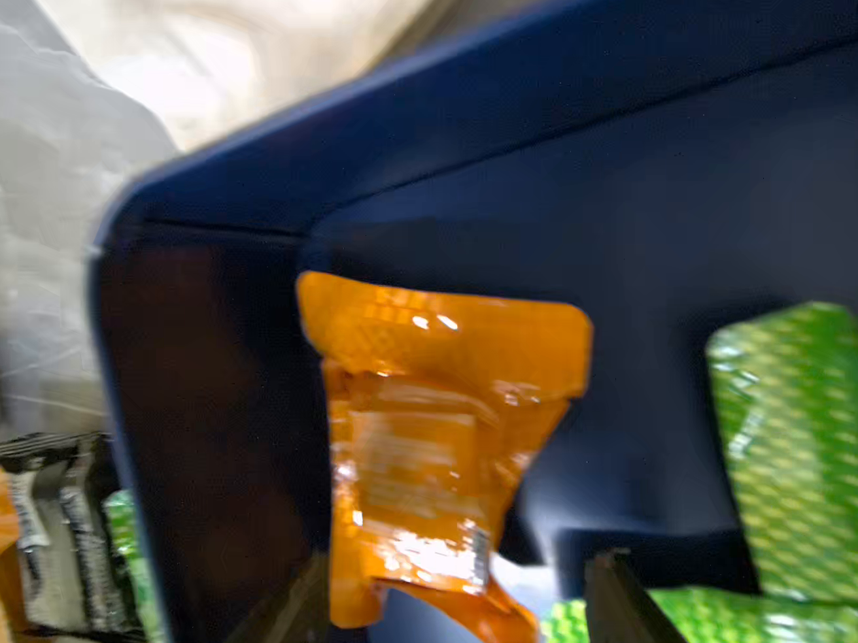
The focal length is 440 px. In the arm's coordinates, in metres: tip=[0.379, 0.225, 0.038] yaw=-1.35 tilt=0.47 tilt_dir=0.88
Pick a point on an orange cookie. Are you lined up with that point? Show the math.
Orange cookie: pixel (420, 433)
Where the gripper would land: (456, 555)
Gap right in the image ≈ -0.010 m
Gap up in the image ≈ 0.026 m
Image right, in the arm's axes = (cos(yaw), sin(yaw)) = (cos(-1.35), sin(-1.35)) = (0.219, -0.976)
Image up, in the arm's axes = (-sin(yaw), cos(yaw)) = (0.976, 0.219)
Move = gap right × image right + gap up × image up = -0.010 × (0.219, -0.976) + 0.026 × (0.976, 0.219) = (0.023, 0.015) m
Goal = tip + move = (0.379, 0.225) + (0.023, 0.015) = (0.402, 0.240) m
Distance to move = √(0.023² + 0.015²) = 0.027 m
Lined up (within 0.02 m)? 0.027 ≥ 0.02, so no
